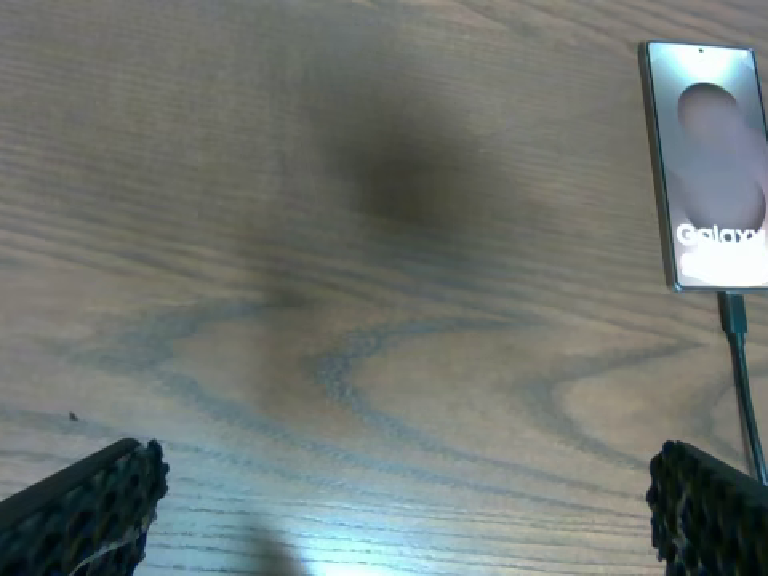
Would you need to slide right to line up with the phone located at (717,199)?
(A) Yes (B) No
A
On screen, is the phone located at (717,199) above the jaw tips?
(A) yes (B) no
A
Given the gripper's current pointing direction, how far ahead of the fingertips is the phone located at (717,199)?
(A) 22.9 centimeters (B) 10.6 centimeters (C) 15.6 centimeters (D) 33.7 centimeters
A
